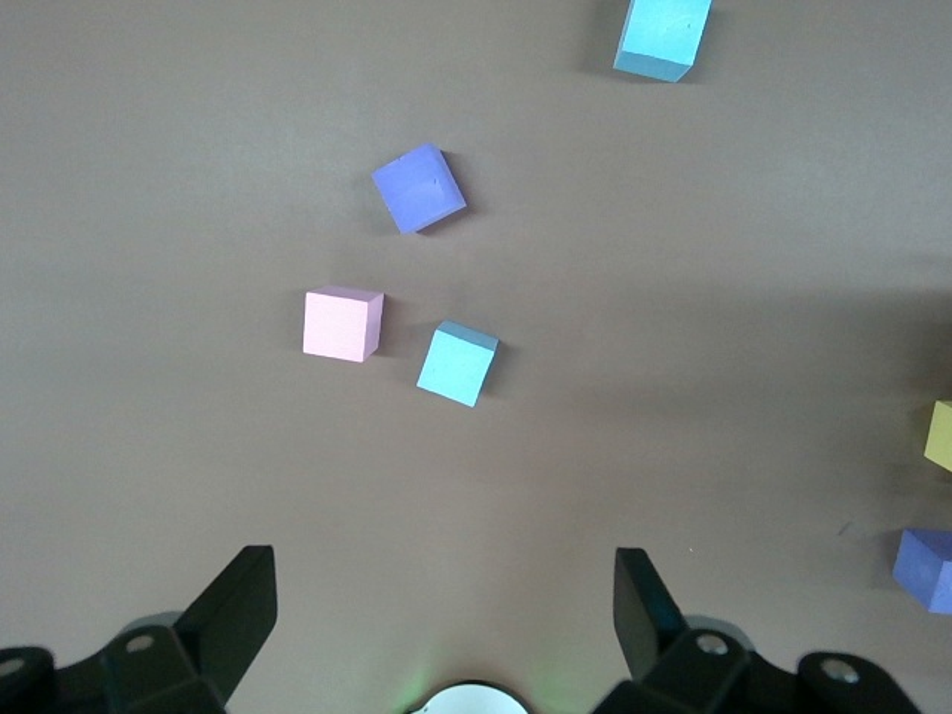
Is the light blue block near <662, 30> positioned on the right or on the left of the purple block near <418, 186>, as seen in the image?

right

is a 0.03 m opening between the fingers too small for the purple block near <418, 186>?

yes

To put the purple block near <418, 186> at the light blue block near <662, 30>, which way in the frame must it move? Answer with up or down.

up

